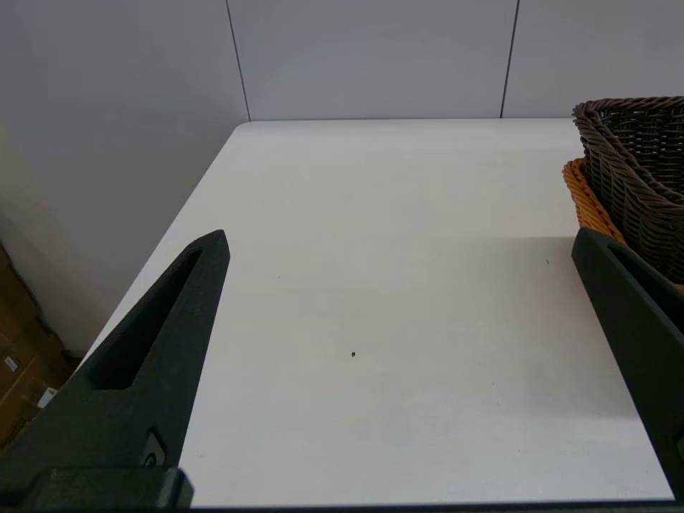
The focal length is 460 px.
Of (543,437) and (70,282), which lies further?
(70,282)

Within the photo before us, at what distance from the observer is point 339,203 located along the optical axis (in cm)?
54.0

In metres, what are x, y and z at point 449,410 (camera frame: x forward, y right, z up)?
(0.321, 0.077, -0.110)

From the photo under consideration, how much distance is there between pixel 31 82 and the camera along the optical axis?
0.745 metres

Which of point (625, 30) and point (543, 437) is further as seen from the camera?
point (625, 30)

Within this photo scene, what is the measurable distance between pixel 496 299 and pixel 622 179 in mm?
145

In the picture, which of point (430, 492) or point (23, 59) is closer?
point (430, 492)

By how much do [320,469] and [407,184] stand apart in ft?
1.194

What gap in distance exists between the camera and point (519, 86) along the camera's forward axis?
67.6 centimetres

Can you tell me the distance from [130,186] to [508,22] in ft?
2.227

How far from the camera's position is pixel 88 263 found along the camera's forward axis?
0.985 m

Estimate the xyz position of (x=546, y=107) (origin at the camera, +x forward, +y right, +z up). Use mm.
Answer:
(693, 317, 232)

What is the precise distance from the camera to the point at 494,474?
0.282m

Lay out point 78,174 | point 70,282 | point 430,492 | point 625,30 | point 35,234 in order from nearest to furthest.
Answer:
point 430,492
point 625,30
point 78,174
point 35,234
point 70,282

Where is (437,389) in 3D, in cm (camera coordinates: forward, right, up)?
(33.5, 7.1, -9.8)

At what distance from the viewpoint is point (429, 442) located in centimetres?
30.4

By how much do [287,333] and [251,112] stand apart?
470 millimetres

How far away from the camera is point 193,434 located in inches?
12.63

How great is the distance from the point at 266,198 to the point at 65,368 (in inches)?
40.19

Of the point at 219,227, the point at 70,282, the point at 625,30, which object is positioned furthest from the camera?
the point at 70,282

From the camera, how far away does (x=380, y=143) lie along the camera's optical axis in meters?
0.658

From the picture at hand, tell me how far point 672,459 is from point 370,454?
24.4 centimetres

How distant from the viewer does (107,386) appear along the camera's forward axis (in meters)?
0.080
